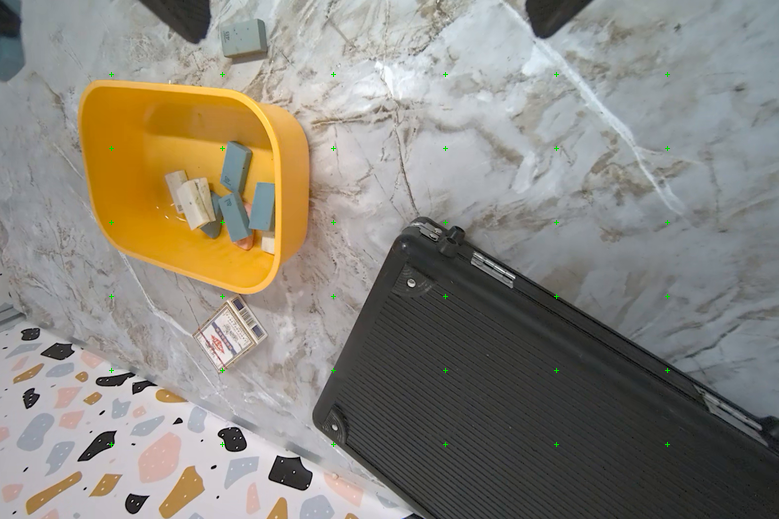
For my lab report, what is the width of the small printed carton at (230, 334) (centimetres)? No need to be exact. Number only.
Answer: 6
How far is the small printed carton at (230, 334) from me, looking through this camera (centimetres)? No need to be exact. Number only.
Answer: 39
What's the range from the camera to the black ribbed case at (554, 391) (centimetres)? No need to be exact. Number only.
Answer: 22
